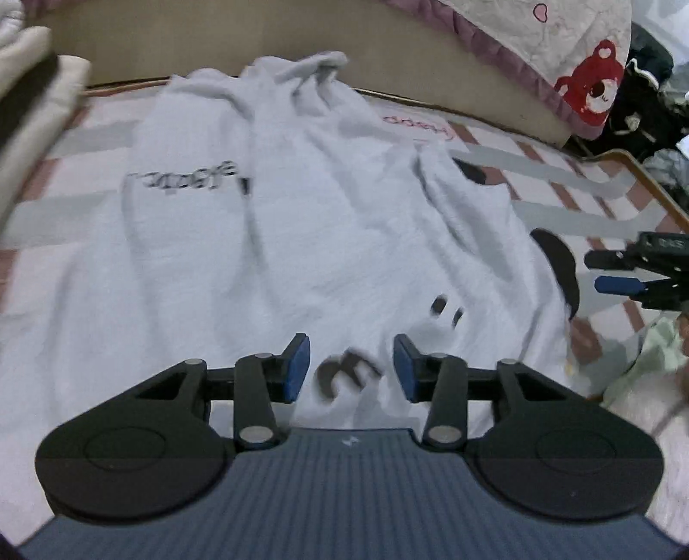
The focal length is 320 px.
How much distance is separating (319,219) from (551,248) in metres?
0.29

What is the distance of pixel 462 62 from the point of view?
442 millimetres

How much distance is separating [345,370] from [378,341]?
0.107 feet

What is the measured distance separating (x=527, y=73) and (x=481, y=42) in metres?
0.12

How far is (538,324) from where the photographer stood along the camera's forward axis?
0.26 metres

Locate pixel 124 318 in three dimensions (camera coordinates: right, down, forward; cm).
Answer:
(-15.1, 3.5, 17.9)

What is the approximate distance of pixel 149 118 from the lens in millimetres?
307

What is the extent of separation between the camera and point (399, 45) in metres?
0.41

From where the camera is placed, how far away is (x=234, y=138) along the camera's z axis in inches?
12.40

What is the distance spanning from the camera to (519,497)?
39 mm

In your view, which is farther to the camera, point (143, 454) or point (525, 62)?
point (525, 62)

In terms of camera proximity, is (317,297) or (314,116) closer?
(317,297)

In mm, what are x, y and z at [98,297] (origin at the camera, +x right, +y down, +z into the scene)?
(-178, 22, 180)

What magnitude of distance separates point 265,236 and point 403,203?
139mm

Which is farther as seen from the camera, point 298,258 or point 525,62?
point 525,62

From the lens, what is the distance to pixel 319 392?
181mm

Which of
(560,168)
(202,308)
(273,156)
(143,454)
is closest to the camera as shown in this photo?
(143,454)

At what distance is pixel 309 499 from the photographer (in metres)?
0.04

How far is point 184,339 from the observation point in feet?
0.61

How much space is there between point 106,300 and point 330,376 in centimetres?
16.7

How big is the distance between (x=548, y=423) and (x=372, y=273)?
196mm

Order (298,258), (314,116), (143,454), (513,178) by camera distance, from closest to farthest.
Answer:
(143,454), (298,258), (314,116), (513,178)

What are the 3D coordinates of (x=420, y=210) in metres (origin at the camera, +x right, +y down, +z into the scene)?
(0.073, -0.056, 0.309)
